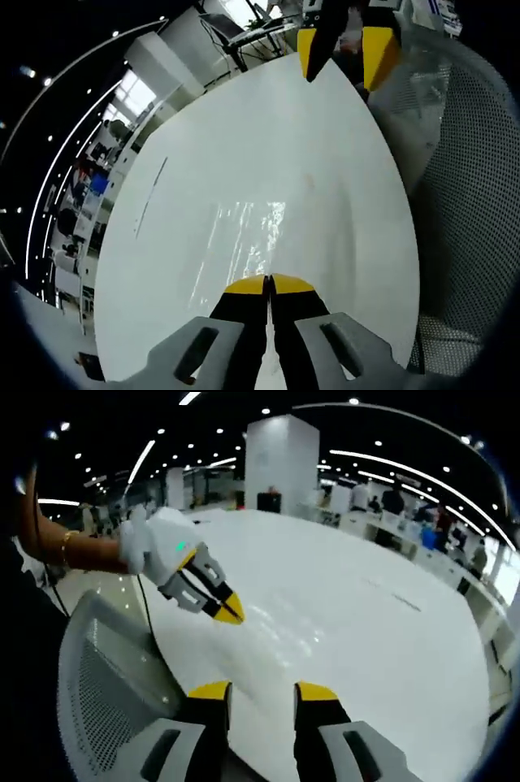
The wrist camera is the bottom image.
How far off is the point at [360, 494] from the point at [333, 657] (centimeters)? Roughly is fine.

Estimated: 421 cm.

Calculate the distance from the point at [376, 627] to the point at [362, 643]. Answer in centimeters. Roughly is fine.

7 cm

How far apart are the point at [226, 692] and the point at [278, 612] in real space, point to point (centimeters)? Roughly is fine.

Around 29 cm, point to point.

